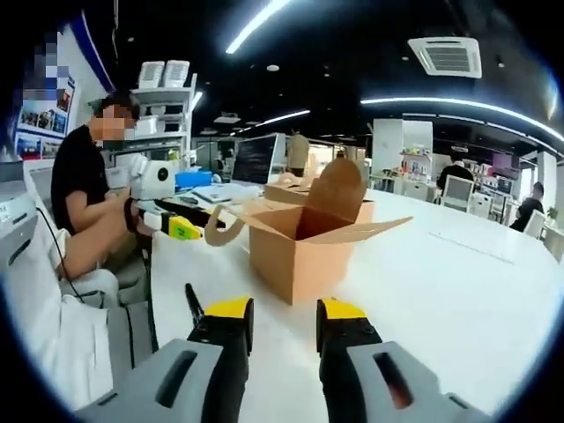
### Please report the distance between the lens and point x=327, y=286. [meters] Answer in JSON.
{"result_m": 0.222}

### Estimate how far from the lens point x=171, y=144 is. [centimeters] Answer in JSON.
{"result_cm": 230.2}

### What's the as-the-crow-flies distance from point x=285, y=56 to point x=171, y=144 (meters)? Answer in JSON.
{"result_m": 2.310}

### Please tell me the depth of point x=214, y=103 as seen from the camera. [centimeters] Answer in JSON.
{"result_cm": 408.6}

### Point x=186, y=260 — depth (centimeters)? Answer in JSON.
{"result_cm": 26.6}

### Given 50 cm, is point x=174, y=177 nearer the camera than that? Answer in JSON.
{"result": true}

